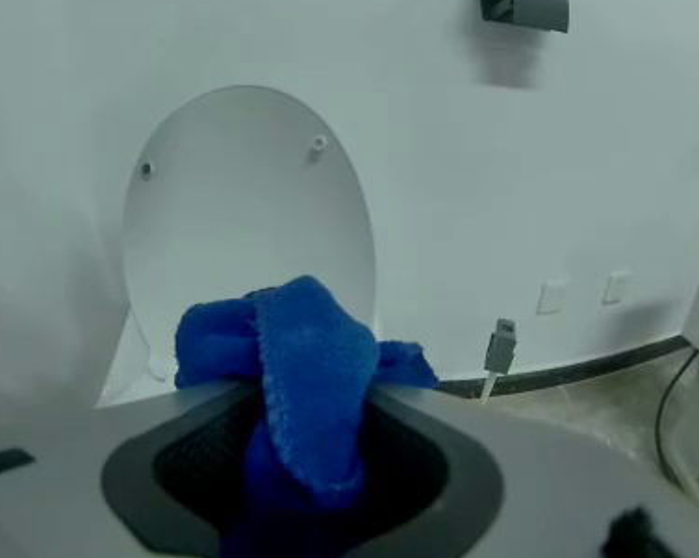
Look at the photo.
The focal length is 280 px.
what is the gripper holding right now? a blue cloth
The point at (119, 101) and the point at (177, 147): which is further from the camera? the point at (119, 101)
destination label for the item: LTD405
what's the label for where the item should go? the item should go to LTD405.
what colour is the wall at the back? the wall is white.
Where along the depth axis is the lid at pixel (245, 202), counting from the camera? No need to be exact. about 13 inches
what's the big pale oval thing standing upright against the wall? a raised toilet seat or lid
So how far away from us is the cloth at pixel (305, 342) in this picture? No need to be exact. about 4 inches
